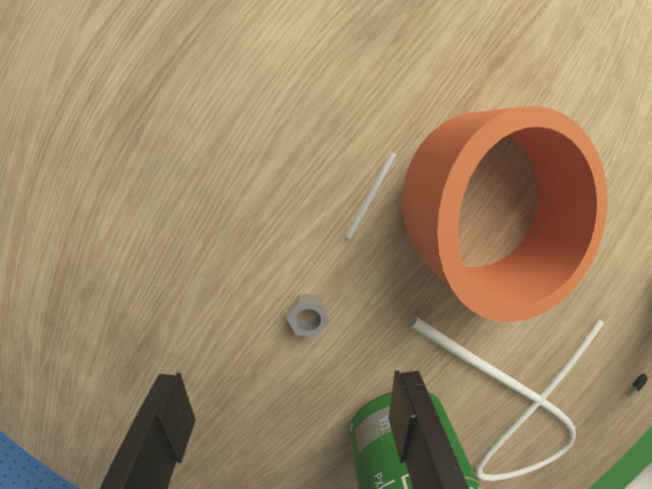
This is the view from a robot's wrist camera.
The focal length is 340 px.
How much distance lies between the plug at <637, 385> and the nut at <308, 325>, point to point in mm? Digits only.

355

Report the depth value at the plug at <637, 385>. I need it in mm. Digits only.

222

300 millimetres: is the nut at <308, 325> farther than that from the camera? Yes or no?

No

How far away from the viewer does point <584, 296> sit in mm? Digits only.

189

which one closer to camera, point <164, 56> or point <366, 342>?

point <164, 56>

Tell me how far into the scene point <432, 99> sits, measured from the camera. I need it in mm. Digits only.

147

From this vantage point, how far off is point <195, 193> in mm? Digits only.

155

What is the true 3D distance from point <432, 99> to point <292, 105> in mm? Digits only.

67

